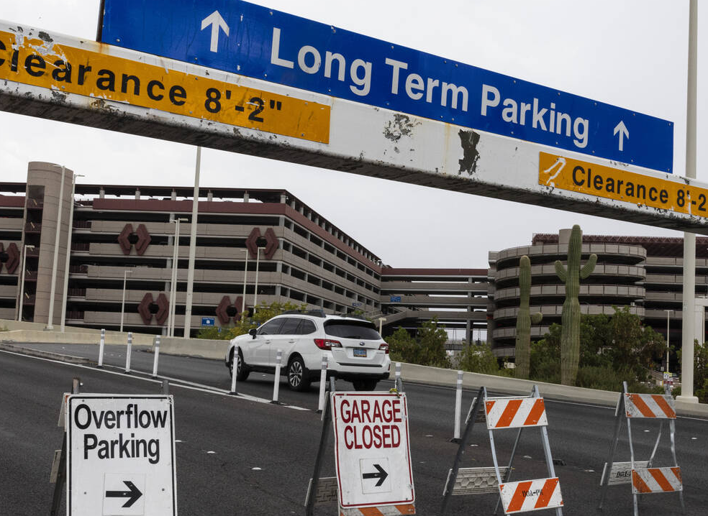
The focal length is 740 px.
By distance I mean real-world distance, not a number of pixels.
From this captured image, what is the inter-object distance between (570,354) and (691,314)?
25.1 feet

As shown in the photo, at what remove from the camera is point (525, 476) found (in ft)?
27.9

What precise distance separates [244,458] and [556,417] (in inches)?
346

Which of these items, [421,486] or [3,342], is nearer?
[421,486]

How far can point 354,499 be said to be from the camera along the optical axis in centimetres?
559

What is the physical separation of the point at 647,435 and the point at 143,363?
17.4 meters

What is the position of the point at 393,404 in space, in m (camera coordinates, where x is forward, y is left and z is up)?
(6.15, -0.33, -1.23)

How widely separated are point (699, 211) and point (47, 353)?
21.8 meters

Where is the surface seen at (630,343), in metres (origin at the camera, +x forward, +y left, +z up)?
(49.64, -18.70, -5.81)

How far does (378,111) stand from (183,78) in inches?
72.3

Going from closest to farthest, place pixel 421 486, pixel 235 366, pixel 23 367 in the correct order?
1. pixel 421 486
2. pixel 235 366
3. pixel 23 367

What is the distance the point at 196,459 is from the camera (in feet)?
28.1

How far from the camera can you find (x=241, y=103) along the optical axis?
6.28 m

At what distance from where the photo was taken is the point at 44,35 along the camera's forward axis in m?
5.67

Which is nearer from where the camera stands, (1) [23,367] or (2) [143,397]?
(2) [143,397]

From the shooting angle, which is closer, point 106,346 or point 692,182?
point 692,182

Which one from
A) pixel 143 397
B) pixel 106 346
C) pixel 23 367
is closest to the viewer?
pixel 143 397

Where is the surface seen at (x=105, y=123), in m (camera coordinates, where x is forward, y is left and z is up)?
(6.04, 2.03, 1.10)

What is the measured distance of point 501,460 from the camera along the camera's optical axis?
9.67m

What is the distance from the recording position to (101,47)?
5.84 metres

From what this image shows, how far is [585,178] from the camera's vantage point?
7.95 m

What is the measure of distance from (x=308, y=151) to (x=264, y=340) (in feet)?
39.7

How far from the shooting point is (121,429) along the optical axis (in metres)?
4.97
